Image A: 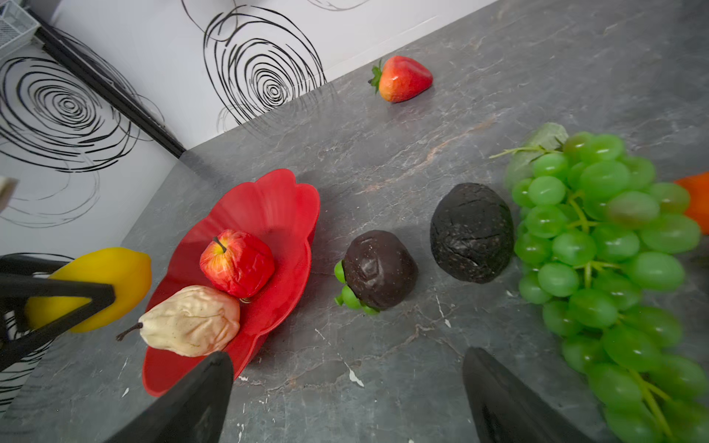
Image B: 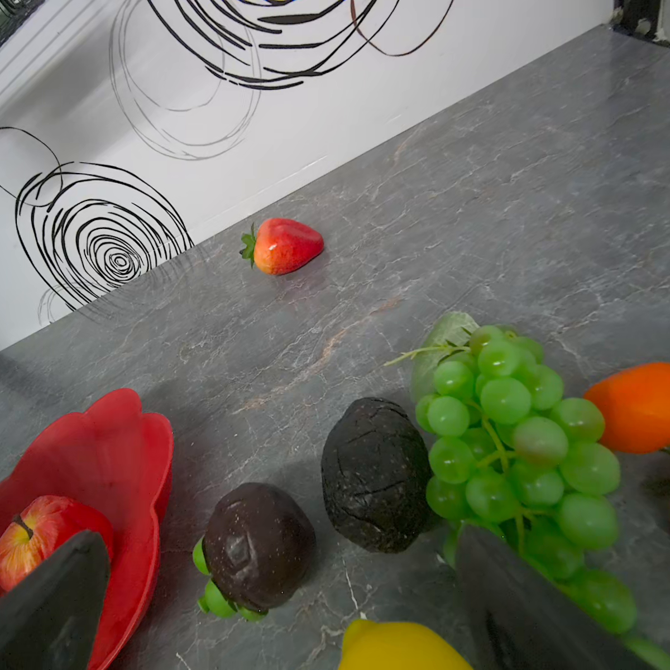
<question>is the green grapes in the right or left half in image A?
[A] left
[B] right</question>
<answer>B</answer>
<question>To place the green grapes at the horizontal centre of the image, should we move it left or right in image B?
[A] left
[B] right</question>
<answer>A</answer>
